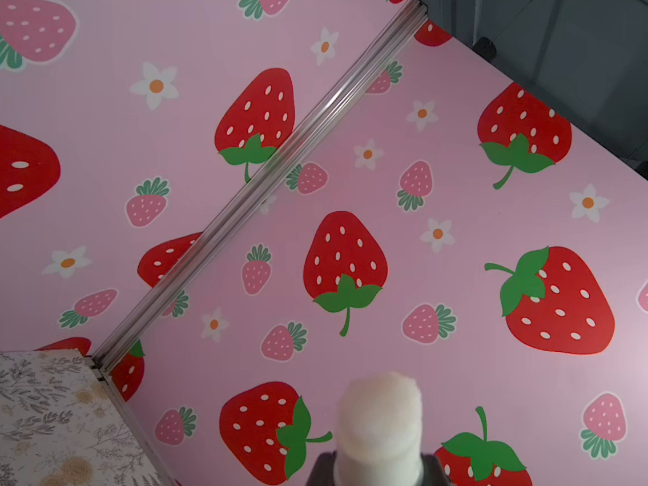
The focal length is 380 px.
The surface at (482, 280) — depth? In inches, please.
24.6
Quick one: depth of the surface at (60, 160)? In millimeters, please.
561
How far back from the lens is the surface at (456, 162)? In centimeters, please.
68.3
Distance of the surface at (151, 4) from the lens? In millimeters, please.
505
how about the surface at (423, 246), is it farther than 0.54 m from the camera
Yes.
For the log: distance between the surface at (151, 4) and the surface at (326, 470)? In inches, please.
22.0
